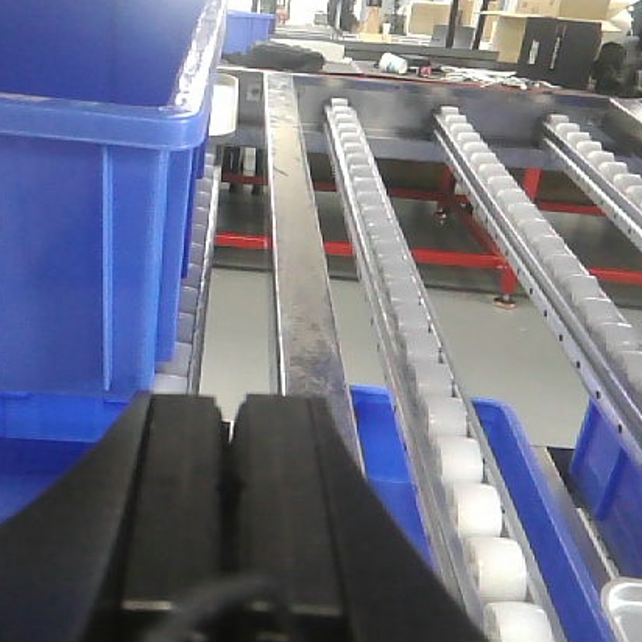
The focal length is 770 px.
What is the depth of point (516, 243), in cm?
73.7
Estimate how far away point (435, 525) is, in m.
0.401
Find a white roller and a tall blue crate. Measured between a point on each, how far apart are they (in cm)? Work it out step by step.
White roller: pixel (496, 558), depth ≈ 36.7 cm
Tall blue crate: pixel (69, 145), depth ≈ 33.7 cm
Difference across the image ≈ 27.4 cm
Depth difference = 36.7 − 33.7 = 3.0 cm
Straight-line distance = √(difference across the image² + depth difference²) = √(27.4² + 3.0²) = 27.6 cm
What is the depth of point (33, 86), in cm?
76.3
